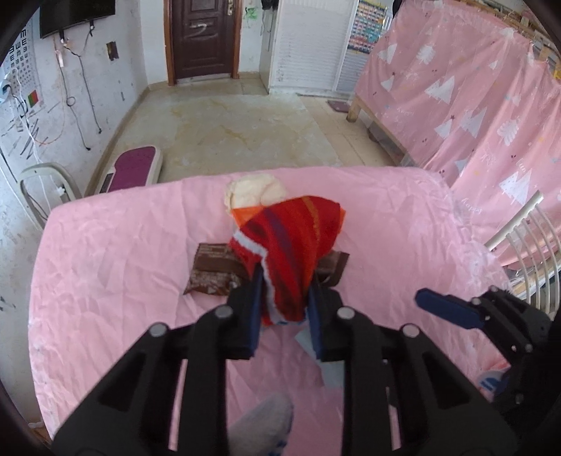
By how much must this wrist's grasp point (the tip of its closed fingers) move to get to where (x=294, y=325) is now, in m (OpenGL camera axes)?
(0.008, -0.040, -0.014)

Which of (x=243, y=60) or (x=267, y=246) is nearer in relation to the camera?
(x=267, y=246)

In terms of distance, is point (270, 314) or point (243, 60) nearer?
point (270, 314)

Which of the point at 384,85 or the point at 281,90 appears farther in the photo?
the point at 281,90

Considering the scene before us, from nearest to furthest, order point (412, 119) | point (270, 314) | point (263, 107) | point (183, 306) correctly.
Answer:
point (270, 314) < point (183, 306) < point (412, 119) < point (263, 107)

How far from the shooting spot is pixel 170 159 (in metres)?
1.294

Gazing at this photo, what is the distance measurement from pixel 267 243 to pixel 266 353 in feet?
0.272

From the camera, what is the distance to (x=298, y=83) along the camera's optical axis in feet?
6.571

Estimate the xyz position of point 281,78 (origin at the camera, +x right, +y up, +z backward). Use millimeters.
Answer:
(-22, 1506, -1923)

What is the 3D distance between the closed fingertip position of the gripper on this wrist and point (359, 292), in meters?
0.075

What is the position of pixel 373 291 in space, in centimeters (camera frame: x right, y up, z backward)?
(7.6, -5.9, -16.6)

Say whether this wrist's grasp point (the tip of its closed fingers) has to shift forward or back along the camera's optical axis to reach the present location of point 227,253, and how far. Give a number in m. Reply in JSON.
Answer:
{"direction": "forward", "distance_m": 0.020}

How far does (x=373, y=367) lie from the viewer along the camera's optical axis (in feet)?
0.166

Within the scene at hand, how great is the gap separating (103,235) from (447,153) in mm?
1487

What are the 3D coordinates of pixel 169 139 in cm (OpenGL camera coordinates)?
(-88.2, 63.9, -142.1)

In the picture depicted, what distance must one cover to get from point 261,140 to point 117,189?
3.412 feet

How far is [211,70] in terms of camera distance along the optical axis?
208.6cm

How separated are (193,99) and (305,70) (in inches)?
47.46

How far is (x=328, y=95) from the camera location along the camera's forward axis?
7.049ft

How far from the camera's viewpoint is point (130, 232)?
0.532ft

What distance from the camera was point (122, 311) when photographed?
0.407 feet

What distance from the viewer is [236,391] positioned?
11.0 cm

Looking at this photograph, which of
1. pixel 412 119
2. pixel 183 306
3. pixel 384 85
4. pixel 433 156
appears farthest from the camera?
pixel 384 85

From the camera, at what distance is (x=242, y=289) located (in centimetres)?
9.5

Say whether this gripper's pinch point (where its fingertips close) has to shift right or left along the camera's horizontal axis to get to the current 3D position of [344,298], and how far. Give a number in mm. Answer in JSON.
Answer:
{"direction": "right", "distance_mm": 49}

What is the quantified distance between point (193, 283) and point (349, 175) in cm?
20.0

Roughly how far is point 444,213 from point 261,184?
236mm
